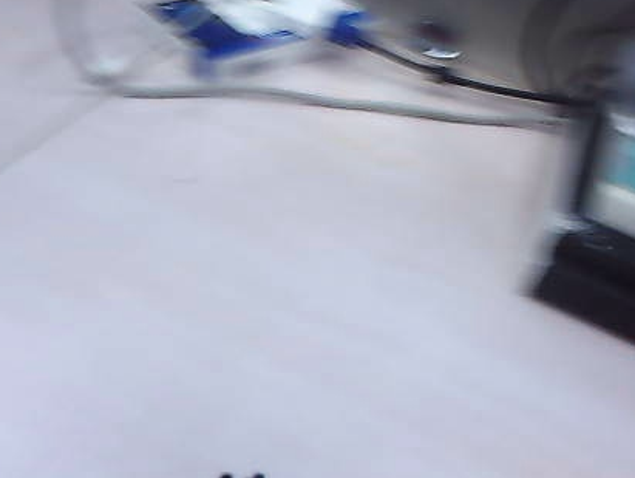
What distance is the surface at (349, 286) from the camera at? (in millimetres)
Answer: 421
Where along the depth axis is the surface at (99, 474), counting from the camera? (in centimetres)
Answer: 30.9
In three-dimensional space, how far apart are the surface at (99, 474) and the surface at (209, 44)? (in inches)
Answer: 14.0
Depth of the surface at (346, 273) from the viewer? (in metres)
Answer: 0.429
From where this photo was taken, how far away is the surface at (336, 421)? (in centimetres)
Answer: 35.2
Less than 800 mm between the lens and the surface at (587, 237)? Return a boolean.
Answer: True
